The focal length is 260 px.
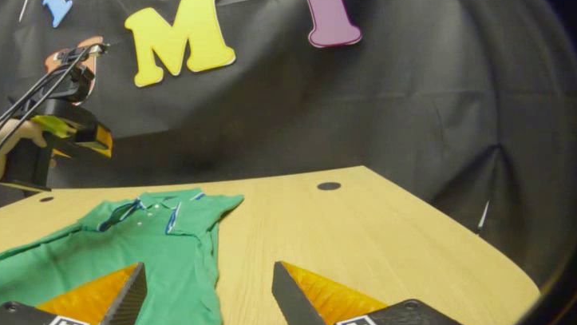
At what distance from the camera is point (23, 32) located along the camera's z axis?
0.57 m

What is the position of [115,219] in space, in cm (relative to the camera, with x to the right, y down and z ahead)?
(-33.1, 13.5, 40.7)

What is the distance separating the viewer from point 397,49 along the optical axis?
602 mm

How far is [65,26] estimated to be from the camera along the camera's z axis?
0.61 metres

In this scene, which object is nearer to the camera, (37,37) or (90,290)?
(90,290)

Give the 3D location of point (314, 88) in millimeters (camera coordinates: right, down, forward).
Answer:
(77, -221, 662)

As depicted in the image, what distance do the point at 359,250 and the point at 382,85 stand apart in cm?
51.1

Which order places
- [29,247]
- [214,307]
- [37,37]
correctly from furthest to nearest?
[37,37] > [29,247] > [214,307]

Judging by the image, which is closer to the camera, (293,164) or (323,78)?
(323,78)

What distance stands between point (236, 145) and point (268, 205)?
28.6 centimetres

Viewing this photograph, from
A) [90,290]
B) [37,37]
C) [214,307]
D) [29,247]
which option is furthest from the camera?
[37,37]

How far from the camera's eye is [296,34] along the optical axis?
1.976 feet

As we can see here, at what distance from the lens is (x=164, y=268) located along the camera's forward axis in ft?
0.90

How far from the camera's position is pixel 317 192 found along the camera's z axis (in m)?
0.55

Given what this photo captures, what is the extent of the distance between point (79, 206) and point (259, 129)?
0.55 m

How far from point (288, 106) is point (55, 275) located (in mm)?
666

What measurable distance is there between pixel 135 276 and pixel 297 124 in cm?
62.5

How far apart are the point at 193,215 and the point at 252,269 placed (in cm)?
20.2

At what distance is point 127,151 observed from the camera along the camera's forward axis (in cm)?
70.4

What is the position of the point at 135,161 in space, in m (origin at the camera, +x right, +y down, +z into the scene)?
(-0.488, -0.001, 0.716)

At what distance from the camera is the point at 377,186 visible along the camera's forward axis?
1.771 ft

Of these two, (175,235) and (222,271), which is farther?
(175,235)

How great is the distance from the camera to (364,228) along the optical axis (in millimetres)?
367
